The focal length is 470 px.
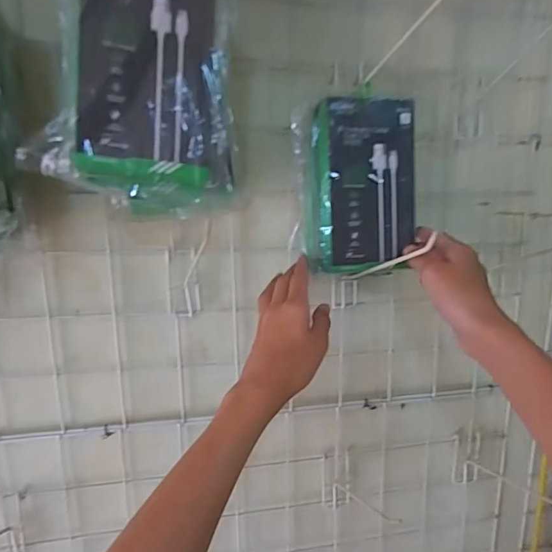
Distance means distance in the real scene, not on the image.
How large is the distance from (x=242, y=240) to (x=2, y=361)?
0.263 meters

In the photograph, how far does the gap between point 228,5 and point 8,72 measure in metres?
0.172

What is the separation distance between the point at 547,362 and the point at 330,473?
1.005ft

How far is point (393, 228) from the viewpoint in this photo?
462 mm

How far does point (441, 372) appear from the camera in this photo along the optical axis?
22.03 inches

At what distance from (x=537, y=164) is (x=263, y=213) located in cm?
32.9

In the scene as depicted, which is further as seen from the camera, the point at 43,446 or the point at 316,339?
the point at 43,446

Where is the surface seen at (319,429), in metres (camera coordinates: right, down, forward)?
(0.050, 0.179, 0.525)

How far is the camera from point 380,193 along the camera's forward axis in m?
0.459

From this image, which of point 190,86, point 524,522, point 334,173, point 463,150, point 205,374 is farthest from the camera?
point 524,522

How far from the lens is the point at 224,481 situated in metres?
0.292

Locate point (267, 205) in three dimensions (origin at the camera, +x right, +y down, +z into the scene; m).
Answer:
(-0.010, -0.069, 0.492)

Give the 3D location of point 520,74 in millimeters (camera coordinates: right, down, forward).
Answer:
(267, -215, 560)

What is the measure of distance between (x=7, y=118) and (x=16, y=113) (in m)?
0.018

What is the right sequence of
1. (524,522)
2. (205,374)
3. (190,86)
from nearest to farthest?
(190,86), (205,374), (524,522)

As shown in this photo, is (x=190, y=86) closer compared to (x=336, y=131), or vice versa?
(x=190, y=86)

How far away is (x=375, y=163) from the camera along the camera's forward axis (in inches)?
18.05

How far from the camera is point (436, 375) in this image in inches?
22.01

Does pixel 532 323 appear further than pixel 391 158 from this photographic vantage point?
Yes

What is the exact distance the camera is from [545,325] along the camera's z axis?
0.593 metres

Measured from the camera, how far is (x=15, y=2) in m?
0.419

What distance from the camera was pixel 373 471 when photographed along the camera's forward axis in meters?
0.549

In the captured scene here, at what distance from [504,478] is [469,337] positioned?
1.203 feet
